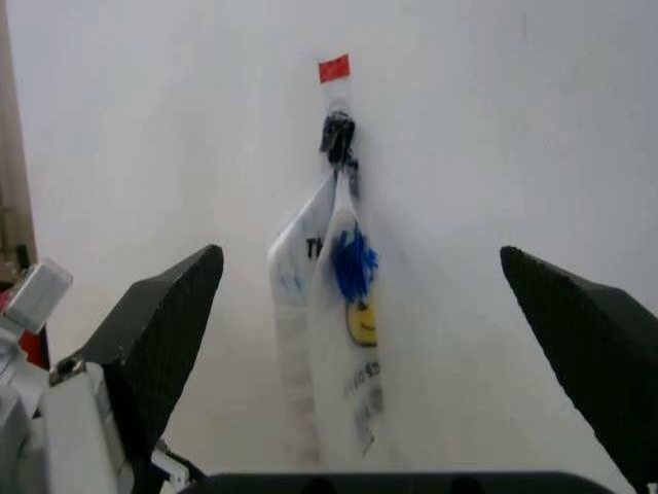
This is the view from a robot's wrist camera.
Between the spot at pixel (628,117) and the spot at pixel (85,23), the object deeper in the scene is the spot at pixel (85,23).
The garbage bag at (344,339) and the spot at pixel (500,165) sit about 11.2 inches from each other.
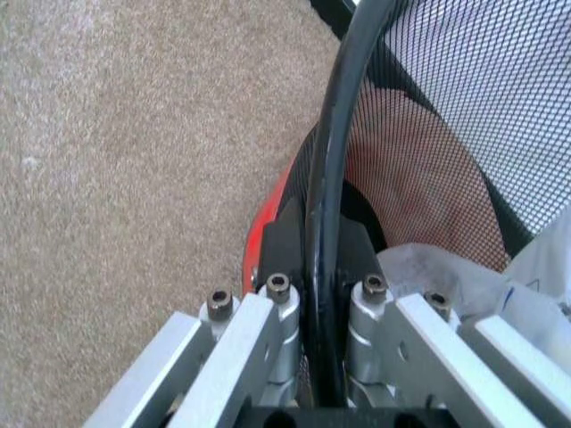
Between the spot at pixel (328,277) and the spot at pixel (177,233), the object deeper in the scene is the spot at pixel (177,233).
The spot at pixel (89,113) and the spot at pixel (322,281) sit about 13.3 inches from each other.
